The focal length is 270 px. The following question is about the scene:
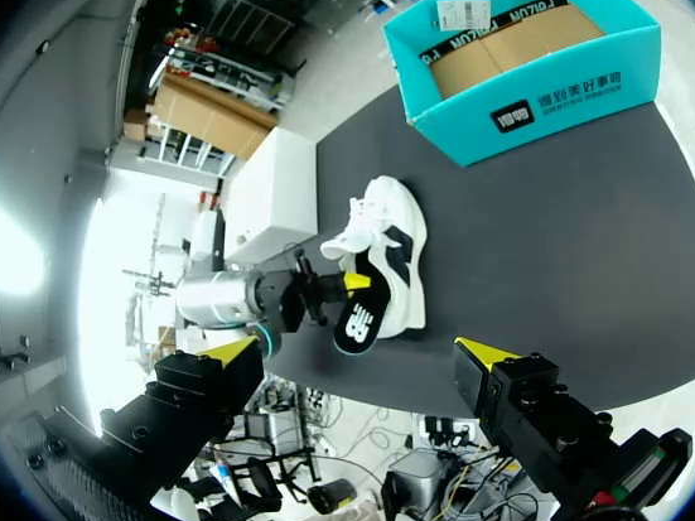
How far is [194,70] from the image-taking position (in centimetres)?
226.5

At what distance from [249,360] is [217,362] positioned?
0.02 m

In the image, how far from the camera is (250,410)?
2.01 meters

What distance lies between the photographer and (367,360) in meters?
0.52

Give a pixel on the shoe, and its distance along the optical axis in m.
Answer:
(395, 247), 0.421 m

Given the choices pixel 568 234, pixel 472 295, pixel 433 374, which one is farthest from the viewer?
pixel 433 374

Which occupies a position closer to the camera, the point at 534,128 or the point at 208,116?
the point at 534,128

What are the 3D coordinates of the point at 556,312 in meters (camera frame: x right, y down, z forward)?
(0.277, 0.073, 0.271)

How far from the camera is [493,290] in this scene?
1.140 feet

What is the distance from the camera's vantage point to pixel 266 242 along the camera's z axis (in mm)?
721

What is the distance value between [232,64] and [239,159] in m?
2.00

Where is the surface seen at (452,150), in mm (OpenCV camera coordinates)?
(157, -164, 356)

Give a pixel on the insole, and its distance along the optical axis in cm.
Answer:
(357, 323), 34.7 cm

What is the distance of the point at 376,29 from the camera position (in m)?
1.94

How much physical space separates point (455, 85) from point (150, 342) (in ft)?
15.59

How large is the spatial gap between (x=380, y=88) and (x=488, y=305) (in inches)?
79.08

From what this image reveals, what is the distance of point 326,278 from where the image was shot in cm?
42.8

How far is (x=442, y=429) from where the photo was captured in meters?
0.95

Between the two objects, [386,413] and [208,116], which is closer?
[386,413]
